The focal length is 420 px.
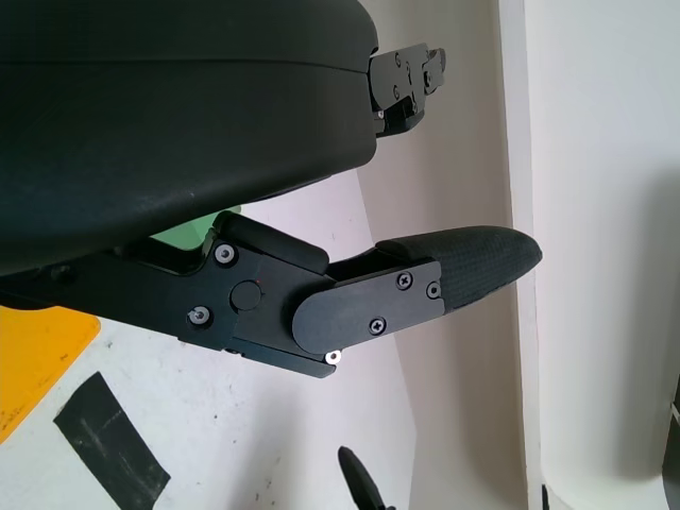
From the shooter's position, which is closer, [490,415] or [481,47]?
[481,47]

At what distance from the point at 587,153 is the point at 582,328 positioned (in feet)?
0.953

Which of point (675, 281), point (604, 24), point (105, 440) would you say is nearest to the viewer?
point (105, 440)

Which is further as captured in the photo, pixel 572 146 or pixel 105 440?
pixel 572 146

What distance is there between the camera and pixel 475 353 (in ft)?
2.362

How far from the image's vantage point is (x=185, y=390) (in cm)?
24.6

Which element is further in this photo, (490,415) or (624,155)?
(490,415)

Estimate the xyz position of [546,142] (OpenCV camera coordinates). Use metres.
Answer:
(0.282, -0.148, 0.563)

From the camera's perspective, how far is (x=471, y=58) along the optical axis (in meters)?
0.523

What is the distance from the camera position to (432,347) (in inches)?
29.22

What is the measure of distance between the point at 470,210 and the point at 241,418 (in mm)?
451

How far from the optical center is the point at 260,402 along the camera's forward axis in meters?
0.325

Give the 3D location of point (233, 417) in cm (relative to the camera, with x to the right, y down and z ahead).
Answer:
(-7.4, 11.5, 28.9)

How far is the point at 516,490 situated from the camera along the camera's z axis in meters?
0.866

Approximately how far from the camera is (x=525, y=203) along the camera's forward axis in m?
0.568

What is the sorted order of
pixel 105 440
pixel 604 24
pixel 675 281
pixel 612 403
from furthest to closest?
pixel 612 403
pixel 675 281
pixel 604 24
pixel 105 440

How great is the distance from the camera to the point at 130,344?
0.212 metres

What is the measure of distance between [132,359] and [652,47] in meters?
0.623

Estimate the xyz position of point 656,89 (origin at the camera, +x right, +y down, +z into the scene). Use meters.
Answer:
(0.386, -0.197, 0.504)

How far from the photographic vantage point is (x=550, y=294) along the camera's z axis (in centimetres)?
66.2

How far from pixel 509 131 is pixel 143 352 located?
19.44 inches

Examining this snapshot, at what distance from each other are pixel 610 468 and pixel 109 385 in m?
0.935

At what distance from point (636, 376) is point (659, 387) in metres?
0.039
